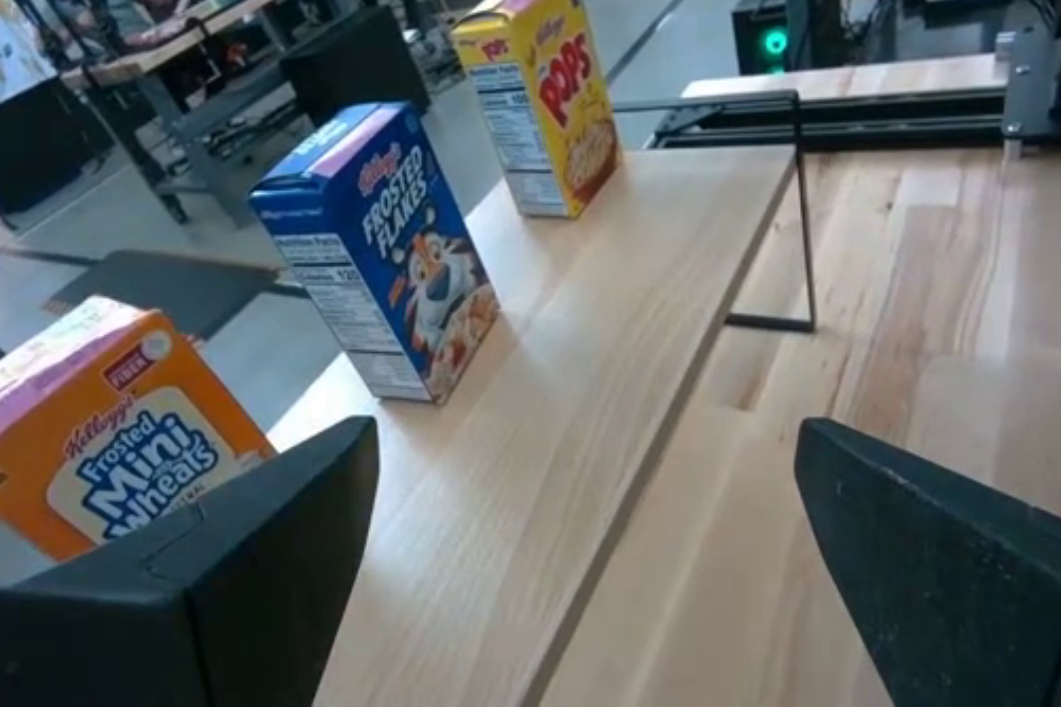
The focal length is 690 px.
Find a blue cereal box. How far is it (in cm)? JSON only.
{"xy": [352, 200], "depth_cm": 26.7}
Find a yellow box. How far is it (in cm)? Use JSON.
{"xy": [522, 37], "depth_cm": 35.5}
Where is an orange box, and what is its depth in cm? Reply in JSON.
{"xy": [98, 430], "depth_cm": 21.0}
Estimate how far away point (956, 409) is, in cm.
40.5
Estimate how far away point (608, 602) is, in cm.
38.5
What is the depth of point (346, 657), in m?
0.239
